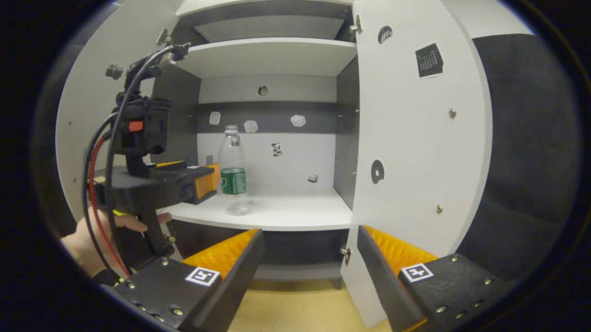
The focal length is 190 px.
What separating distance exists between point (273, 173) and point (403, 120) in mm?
484

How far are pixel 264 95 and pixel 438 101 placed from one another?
0.542 m

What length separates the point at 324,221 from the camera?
0.380m

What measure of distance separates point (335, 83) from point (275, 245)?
0.684m

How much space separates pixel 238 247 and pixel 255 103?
1.814ft

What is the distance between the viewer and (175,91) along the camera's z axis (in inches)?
15.34

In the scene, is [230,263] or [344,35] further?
[344,35]

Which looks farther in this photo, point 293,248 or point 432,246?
point 293,248

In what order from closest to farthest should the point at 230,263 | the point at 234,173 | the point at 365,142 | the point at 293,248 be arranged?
the point at 230,263 < the point at 365,142 < the point at 234,173 < the point at 293,248

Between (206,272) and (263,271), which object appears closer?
(206,272)

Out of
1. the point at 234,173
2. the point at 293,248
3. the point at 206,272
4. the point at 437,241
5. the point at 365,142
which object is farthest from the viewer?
the point at 293,248

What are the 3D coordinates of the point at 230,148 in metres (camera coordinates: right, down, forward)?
(-0.148, -0.044, 0.394)

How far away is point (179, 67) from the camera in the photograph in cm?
36.5

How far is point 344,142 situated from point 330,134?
117mm

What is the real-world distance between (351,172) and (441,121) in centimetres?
33.1

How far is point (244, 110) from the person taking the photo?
569 millimetres

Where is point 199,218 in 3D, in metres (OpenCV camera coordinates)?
(-0.219, 0.138, 0.357)

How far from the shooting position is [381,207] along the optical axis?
25.2 centimetres

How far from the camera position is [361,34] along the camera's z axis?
267 mm

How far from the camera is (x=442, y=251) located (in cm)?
11.2

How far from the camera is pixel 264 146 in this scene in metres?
0.599

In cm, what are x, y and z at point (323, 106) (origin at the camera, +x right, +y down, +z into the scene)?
(9.4, -23.5, 58.8)

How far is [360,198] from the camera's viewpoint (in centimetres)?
33.3
